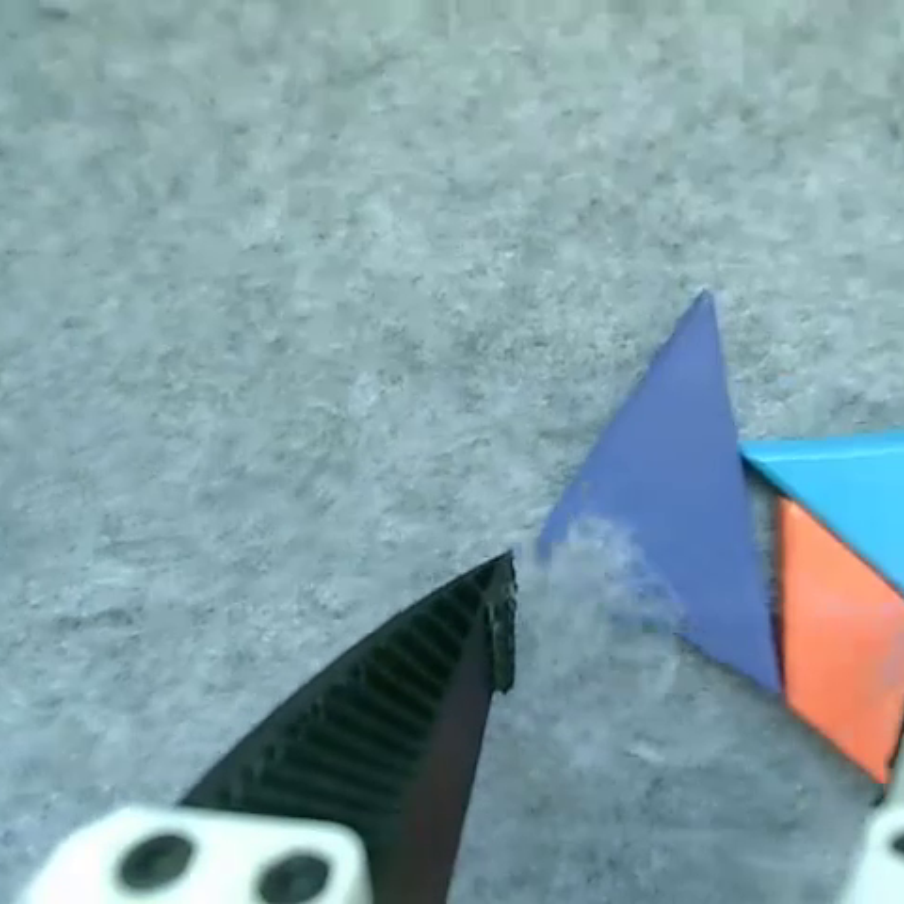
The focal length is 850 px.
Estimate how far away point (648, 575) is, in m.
0.138
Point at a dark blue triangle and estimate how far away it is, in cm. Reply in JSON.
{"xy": [661, 475], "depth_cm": 13.3}
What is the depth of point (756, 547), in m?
0.134
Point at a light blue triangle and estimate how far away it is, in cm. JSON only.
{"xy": [893, 490], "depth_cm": 13.0}
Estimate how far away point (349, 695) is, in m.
0.099
